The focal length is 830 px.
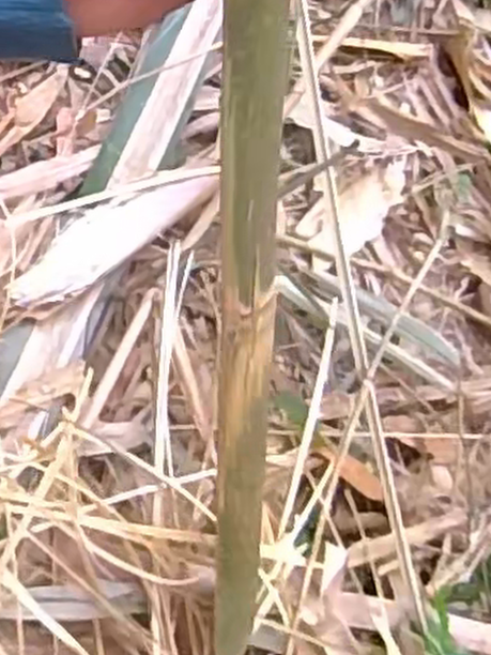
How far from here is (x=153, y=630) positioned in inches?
23.20

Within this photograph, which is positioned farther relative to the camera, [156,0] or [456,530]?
[456,530]

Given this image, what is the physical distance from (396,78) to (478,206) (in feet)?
0.69

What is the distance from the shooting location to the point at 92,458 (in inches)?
25.97

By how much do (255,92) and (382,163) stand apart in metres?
0.68

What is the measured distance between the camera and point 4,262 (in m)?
0.65

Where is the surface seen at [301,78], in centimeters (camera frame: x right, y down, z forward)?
(5.1, -22.7, 74.2)

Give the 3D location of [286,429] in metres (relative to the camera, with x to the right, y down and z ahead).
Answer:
(0.030, 0.078, 0.720)

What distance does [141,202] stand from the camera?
0.69 m

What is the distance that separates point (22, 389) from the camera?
1.961ft

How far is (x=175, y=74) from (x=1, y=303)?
0.28m

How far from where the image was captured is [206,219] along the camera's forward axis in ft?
2.24

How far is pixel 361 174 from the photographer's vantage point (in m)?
0.95

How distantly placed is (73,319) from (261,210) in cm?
30.1

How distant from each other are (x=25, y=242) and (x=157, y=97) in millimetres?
186

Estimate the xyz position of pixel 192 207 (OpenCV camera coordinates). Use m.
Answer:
(-0.046, -0.104, 0.706)

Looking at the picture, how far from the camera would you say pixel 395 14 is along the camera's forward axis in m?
1.13

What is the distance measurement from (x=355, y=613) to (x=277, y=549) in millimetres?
113

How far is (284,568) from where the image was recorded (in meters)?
0.65
